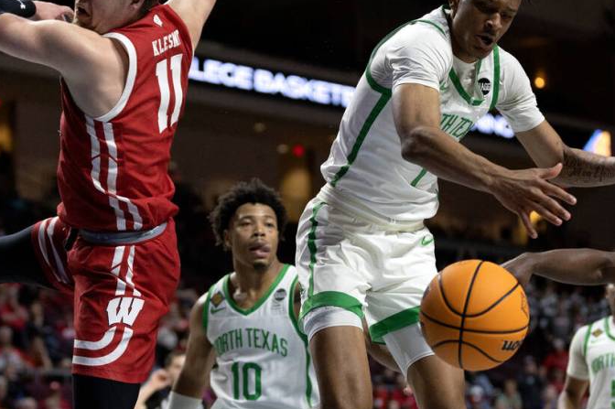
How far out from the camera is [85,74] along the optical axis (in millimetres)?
3574

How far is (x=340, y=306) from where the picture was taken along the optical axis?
174 inches

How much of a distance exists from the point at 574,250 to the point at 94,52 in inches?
100

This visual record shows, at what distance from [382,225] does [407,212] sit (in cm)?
12

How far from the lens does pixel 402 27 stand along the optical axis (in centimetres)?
438

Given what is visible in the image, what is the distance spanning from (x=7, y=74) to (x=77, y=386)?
53.3 feet

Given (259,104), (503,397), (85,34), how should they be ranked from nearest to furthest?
(85,34) → (503,397) → (259,104)

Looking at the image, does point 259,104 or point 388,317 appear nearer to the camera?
point 388,317

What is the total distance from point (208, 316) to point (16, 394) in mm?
5630

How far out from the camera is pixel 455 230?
21839 mm

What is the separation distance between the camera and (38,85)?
20.1 metres

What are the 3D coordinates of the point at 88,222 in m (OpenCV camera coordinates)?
(-0.75, 0.06, 3.81)

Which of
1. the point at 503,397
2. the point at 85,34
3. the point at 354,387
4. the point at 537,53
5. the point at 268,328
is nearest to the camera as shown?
the point at 85,34

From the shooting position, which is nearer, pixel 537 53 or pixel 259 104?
pixel 259 104

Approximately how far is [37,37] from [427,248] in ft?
6.45

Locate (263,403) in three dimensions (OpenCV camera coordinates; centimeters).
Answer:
(-23, 102, 577)

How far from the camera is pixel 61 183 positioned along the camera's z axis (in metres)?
3.85

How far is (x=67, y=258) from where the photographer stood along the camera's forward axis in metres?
3.96

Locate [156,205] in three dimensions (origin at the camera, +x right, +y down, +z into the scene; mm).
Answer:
(-515, 3, 3832)

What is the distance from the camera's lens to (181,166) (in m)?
22.8

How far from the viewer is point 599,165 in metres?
4.86

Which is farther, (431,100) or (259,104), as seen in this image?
(259,104)

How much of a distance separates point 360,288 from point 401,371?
450 millimetres
